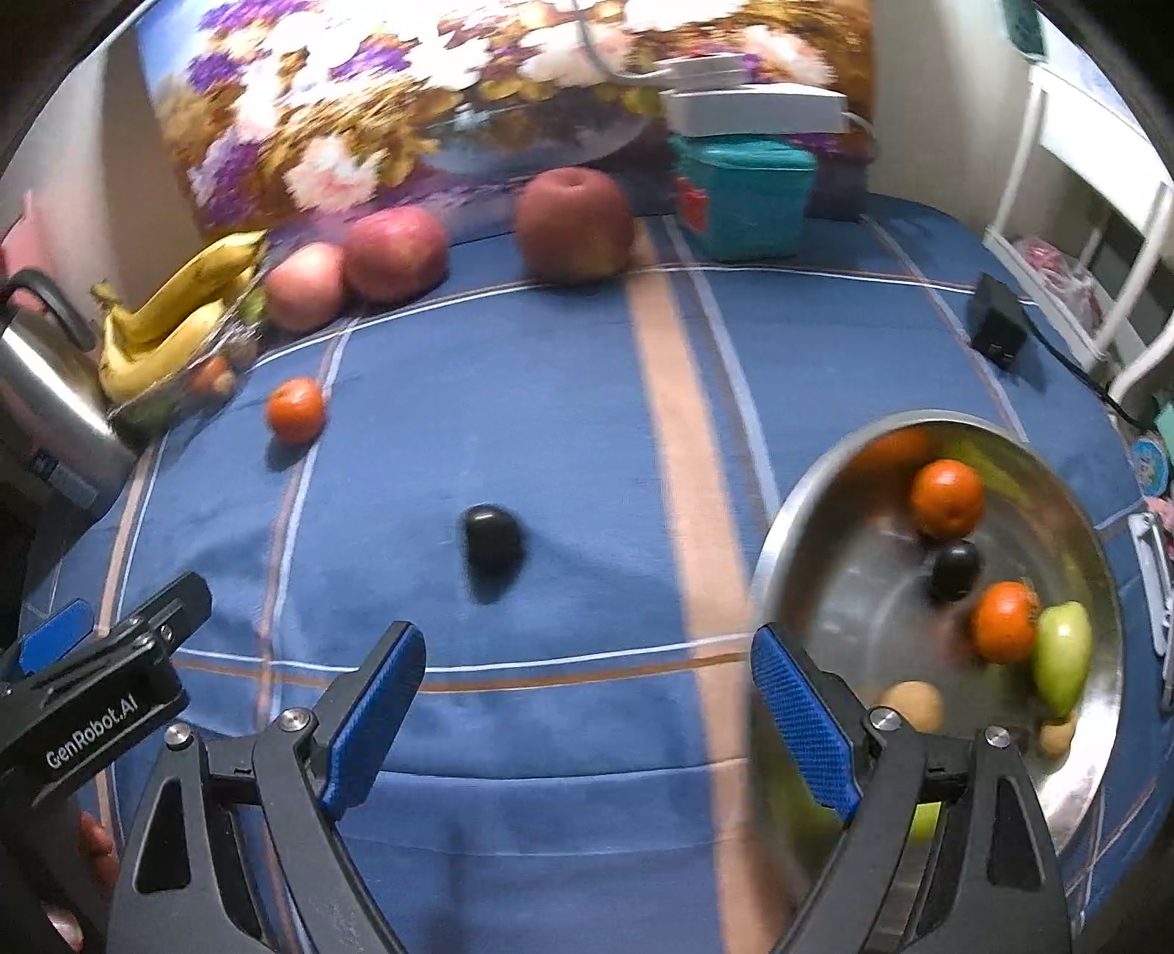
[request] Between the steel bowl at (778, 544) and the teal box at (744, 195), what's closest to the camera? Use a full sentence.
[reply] The steel bowl at (778, 544) and the teal box at (744, 195) differ in depth, and the closer of them is the steel bowl.
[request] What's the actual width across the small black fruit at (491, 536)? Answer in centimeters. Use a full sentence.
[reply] The estimated width of the small black fruit at (491, 536) is 2.3 cm.
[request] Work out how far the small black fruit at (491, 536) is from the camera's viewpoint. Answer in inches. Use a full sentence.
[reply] From where the picture was taken, the small black fruit at (491, 536) is about 6.7 in away.
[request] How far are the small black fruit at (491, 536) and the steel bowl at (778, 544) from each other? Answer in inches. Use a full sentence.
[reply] distance from the small black fruit at (491, 536) to the steel bowl at (778, 544) is roughly 4.1 in
